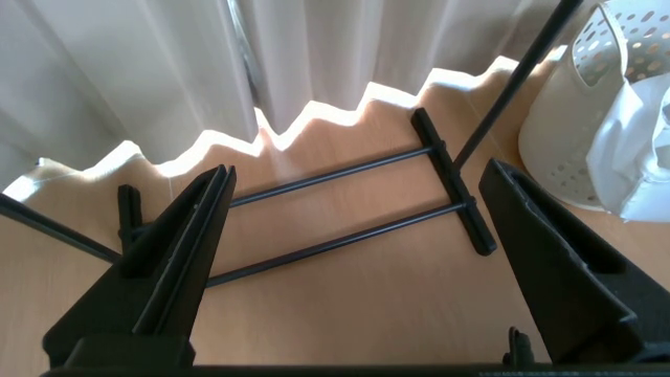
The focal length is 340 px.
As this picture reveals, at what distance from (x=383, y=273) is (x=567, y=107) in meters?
0.506

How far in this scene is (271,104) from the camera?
2.547 feet

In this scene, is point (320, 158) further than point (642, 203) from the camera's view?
Yes

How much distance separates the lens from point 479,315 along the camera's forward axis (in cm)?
71.4

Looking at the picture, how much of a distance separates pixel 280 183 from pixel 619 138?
2.213 ft

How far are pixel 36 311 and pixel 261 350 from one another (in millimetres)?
485

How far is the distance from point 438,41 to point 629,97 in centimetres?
38.7

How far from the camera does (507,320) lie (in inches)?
27.94

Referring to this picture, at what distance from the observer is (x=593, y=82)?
0.630 m

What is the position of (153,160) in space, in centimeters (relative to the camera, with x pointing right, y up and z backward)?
(-42.7, 6.7, -81.7)

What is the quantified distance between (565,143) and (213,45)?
73.5 cm

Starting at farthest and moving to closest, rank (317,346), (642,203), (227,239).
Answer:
(227,239) > (317,346) > (642,203)

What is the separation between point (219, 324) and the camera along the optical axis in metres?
0.705

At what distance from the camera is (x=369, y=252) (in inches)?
30.54

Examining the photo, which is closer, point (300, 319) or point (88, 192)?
point (300, 319)

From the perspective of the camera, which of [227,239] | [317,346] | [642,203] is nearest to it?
[642,203]

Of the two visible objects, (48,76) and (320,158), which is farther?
(320,158)

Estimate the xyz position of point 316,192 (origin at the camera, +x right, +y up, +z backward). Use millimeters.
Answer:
(-37, -8, -846)

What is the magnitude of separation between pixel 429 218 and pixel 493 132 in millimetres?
335

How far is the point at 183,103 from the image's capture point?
0.761 metres

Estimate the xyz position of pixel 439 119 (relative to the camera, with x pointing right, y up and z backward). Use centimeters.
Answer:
(30.0, 19.2, -95.4)

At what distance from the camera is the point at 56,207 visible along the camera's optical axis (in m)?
0.823

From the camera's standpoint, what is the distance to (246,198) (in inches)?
32.24
